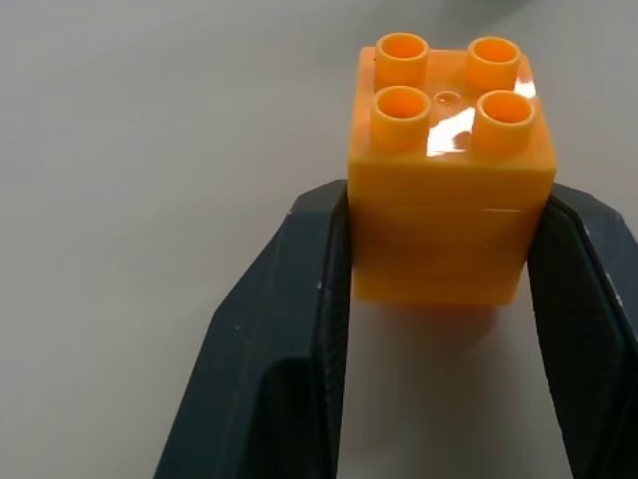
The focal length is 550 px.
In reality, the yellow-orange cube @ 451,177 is 0.031m wide.
